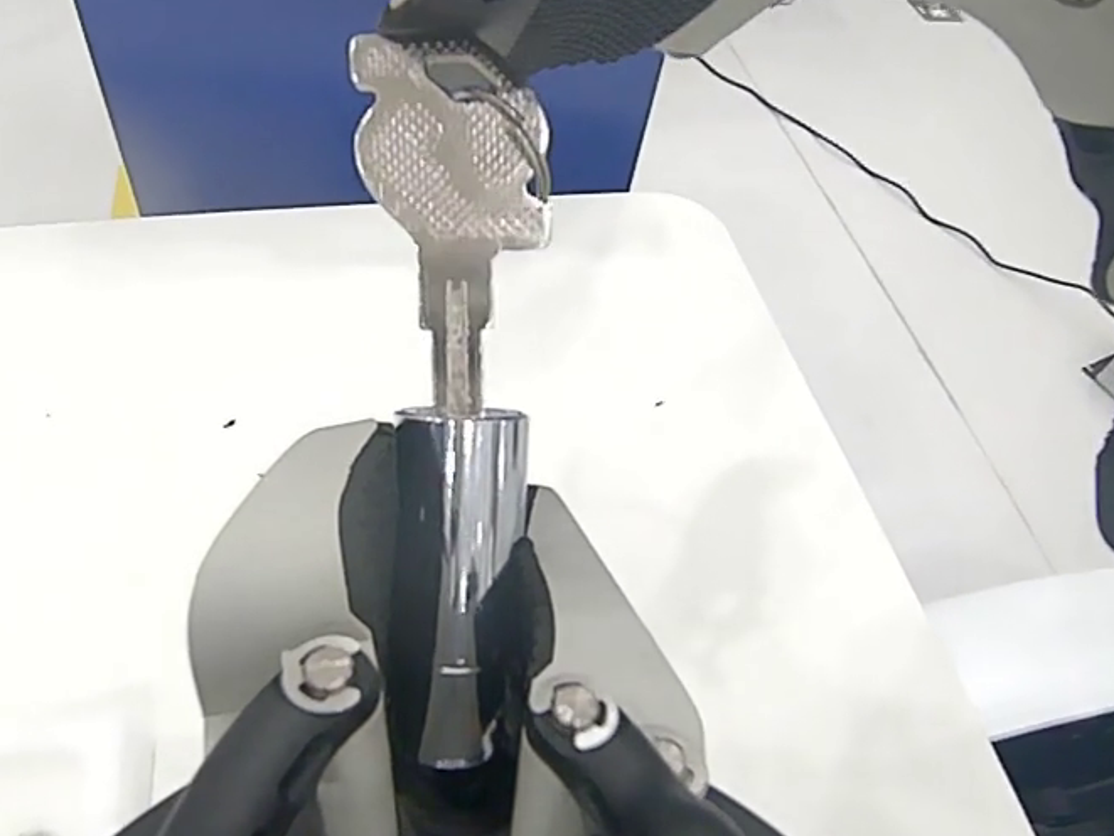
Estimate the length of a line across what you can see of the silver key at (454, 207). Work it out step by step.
Actual size ≈ 4.9 cm
Opposite edges: (446, 45), (466, 415)
Apparent size = sqrt((466 - 446)^2 + (415 - 45)^2) = 371 px
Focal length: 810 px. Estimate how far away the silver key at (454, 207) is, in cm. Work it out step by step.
Distance = focal length * actual size / apparent size = 810 * 4.9 / 371 = 10.7 cm
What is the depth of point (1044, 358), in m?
1.432
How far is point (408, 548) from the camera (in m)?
0.114
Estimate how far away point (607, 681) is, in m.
0.093
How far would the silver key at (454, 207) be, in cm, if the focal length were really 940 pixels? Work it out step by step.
Distance = focal length * actual size / apparent size = 940 * 4.9 / 371 = 12.4 cm
